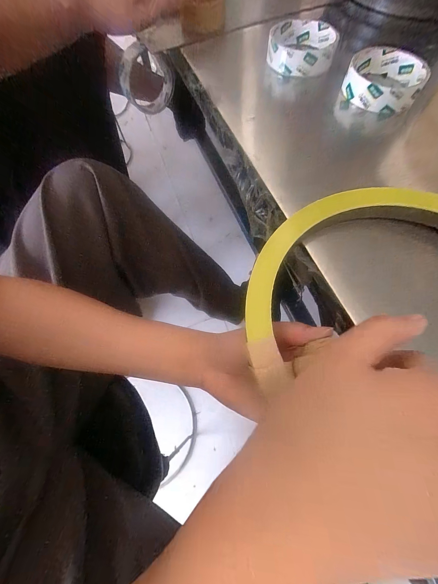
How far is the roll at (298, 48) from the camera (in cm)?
31.7
